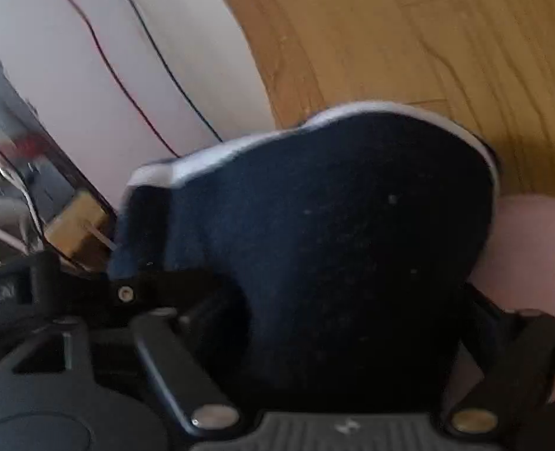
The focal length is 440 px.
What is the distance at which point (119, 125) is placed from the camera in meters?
0.415

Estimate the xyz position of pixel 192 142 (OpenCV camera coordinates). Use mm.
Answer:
(-91, -85, 444)

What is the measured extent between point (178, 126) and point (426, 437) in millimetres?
424

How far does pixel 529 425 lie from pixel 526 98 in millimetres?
158

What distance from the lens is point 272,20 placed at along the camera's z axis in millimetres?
250

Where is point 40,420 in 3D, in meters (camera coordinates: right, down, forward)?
(-0.039, 0.031, 0.057)

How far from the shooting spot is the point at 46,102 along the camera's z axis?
1.246 ft

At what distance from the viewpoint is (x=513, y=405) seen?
5.8 centimetres

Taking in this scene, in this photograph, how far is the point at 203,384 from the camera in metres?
0.073

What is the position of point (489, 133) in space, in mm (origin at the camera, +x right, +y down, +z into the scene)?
(104, -46, 194)

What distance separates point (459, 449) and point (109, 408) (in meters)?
0.053

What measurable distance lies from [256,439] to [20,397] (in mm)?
42

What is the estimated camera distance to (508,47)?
0.499ft

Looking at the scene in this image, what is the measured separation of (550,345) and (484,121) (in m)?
0.148

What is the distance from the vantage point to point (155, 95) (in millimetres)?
423

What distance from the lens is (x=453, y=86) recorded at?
0.193 m

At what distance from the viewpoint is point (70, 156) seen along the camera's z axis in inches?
15.77
